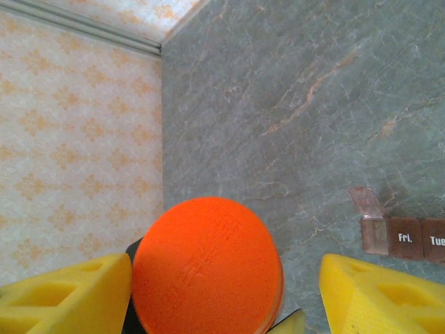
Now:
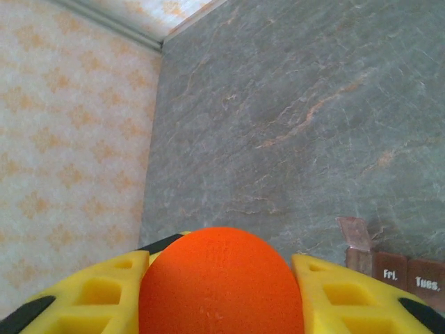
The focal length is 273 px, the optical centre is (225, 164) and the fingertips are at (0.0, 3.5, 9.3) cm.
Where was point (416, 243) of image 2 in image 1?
[428, 204]
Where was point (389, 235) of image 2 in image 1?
[401, 200]
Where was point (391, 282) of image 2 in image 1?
[407, 245]
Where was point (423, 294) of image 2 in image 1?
[439, 252]
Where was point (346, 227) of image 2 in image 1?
[357, 198]
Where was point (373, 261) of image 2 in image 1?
[387, 228]
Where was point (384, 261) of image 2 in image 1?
[398, 225]
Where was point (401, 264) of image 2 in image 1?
[414, 226]
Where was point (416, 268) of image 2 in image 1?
[430, 228]
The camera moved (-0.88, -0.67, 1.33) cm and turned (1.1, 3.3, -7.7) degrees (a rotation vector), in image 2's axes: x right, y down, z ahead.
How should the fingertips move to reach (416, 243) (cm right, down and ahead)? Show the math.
Same point in image 1: (428, 204)
Lens distortion: small
With the camera's turn undone = (428, 204) rotated by (-1.1, -3.3, 7.7) degrees = (398, 233)
Parallax in x = 398 - 416 = -18 px
Pixels from centre = 398 - 225 = 173 px
Depth = (focal length * move right - pixels from centre * move ahead) / parallax = (273 * (-0.88) - 173 * 1.33) / (-18) = (-240.24 - 230.09) / (-18) = -470.33 / (-18) = 26.1 cm
Right of the camera: about 18.5 cm
Down from the camera: about 7.7 cm
From the fingertips = (right, down, depth) - fingertips = (18.5, 7.7, 26.1) - (0.0, 3.5, 9.3) = (18.5, 4.2, 16.8) cm
If I closed now, would that point be between the fingertips? no
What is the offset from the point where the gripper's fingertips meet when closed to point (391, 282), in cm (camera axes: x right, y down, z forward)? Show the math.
Same point in image 1: (407, 245)
Lens distortion: small
With the camera's turn undone = (407, 245) rotated by (-1.1, -3.3, 7.7) degrees = (374, 270)
Parallax in x = 374 - 391 = -17 px
Pixels from centre = 374 - 225 = 149 px
Depth = (focal length * move right - pixels from centre * move ahead) / parallax = (273 * (-0.88) - 149 * 1.33) / (-17) = (-240.24 - 198.17) / (-17) = -438.41 / (-17) = 25.8 cm
Right of the camera: about 15.9 cm
Down from the camera: about 11.3 cm
From the fingertips = (right, down, depth) - fingertips = (15.9, 11.3, 25.8) - (0.0, 3.5, 9.3) = (15.9, 7.8, 16.5) cm
If I closed now, would that point be between the fingertips? no
